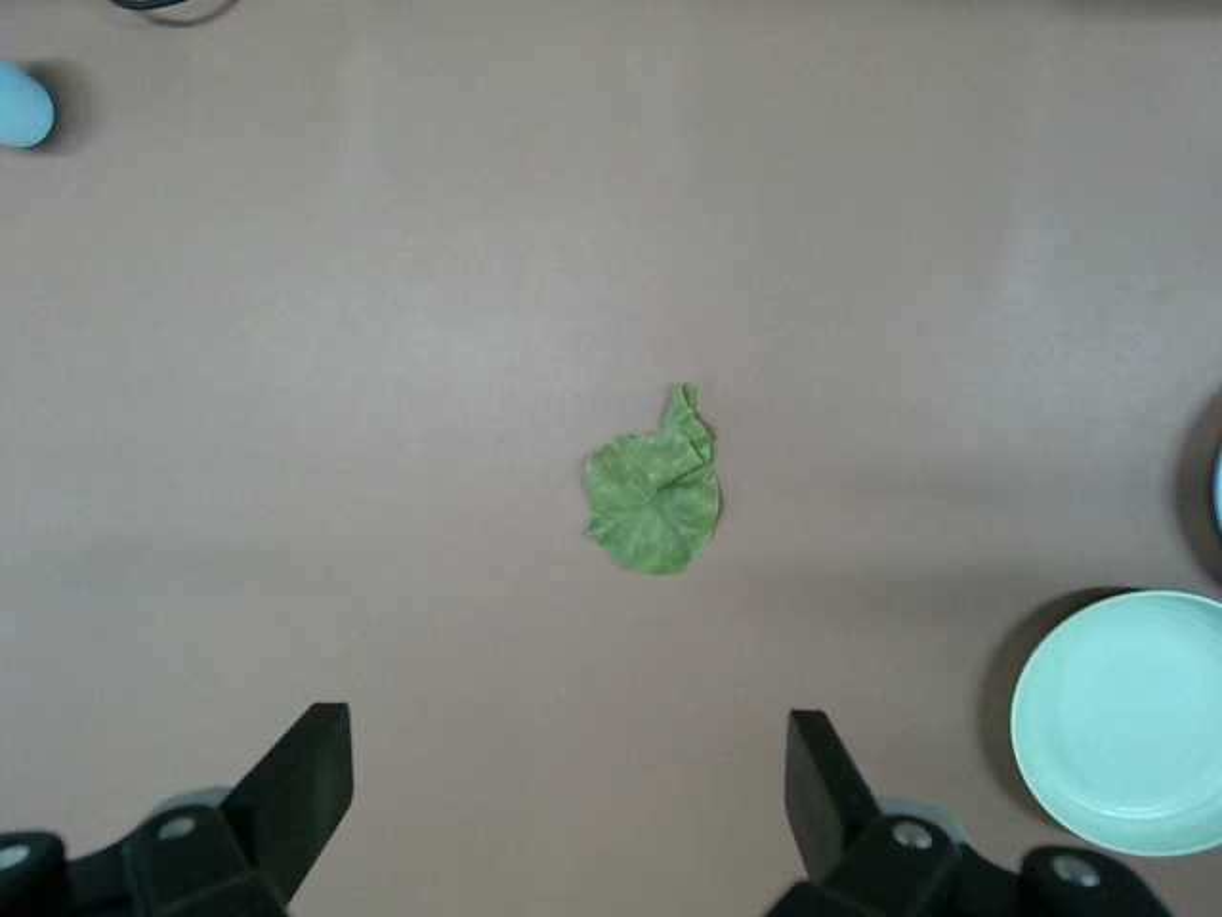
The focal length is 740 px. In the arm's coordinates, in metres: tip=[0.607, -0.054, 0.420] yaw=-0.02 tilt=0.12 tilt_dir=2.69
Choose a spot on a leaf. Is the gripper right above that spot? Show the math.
Leaf: pixel (655, 495)
Where the gripper would land: (661, 524)
Error right in the picture ≈ -0.003 m
Error up in the picture ≈ 0.023 m
Picture right, in the arm's axes = (cos(yaw), sin(yaw)) = (cos(-0.02), sin(-0.02)) = (1.000, -0.020)
Picture up, in the arm's axes = (-sin(yaw), cos(yaw)) = (0.020, 1.000)
Move = error right × picture right + error up × picture up = -0.003 × (1.000, -0.020) + 0.023 × (0.020, 1.000) = (-0.003, 0.023) m
Goal = tip + move = (0.607, -0.054) + (-0.003, 0.023) = (0.604, -0.031) m
Distance to move = √((-0.003)² + 0.023²) = 0.023 m
Lined up (within 0.02 m)? 0.023 ≥ 0.02, so no
